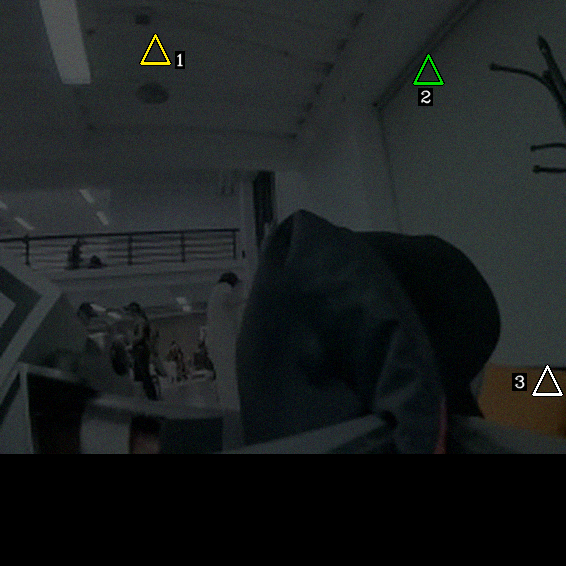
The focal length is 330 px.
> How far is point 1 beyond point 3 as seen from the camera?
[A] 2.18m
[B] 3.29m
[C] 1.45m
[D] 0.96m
C
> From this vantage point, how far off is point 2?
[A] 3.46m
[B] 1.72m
B
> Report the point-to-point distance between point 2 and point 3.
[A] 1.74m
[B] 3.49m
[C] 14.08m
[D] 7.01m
A
